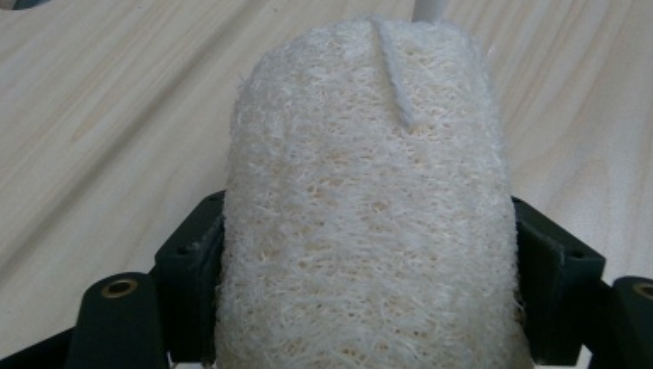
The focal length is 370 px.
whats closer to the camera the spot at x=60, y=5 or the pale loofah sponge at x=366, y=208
The pale loofah sponge at x=366, y=208
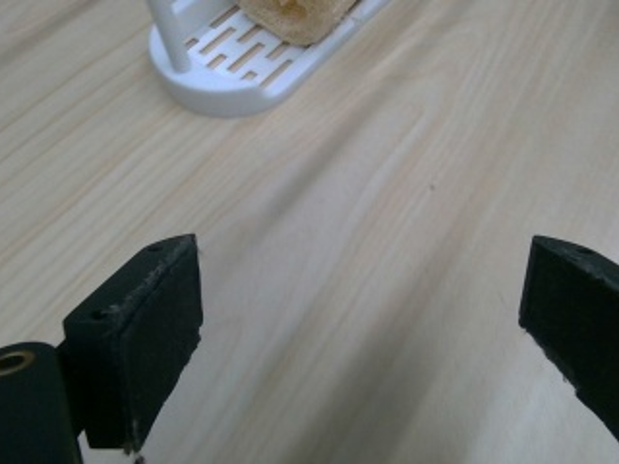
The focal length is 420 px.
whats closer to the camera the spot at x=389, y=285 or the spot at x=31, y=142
The spot at x=389, y=285
